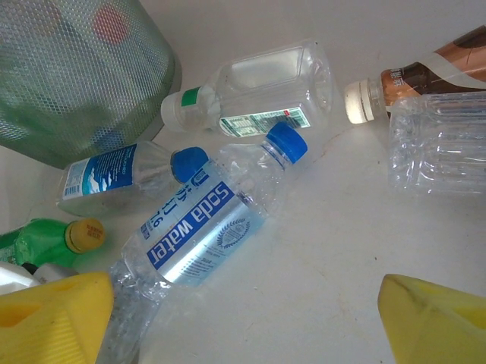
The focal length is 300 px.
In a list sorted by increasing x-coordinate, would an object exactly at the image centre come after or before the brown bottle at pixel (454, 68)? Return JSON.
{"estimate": "before"}
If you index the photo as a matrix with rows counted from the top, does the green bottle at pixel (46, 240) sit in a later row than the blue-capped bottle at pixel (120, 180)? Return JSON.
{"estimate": "yes"}
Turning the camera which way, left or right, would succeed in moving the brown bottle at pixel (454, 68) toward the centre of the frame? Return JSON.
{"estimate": "right"}
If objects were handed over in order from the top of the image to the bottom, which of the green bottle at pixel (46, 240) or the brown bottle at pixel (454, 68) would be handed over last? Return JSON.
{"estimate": "the green bottle"}
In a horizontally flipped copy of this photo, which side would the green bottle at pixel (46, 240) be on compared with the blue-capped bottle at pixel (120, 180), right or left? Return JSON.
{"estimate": "right"}
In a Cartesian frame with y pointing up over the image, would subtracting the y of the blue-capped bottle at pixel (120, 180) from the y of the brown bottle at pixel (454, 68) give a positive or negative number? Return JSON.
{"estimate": "positive"}
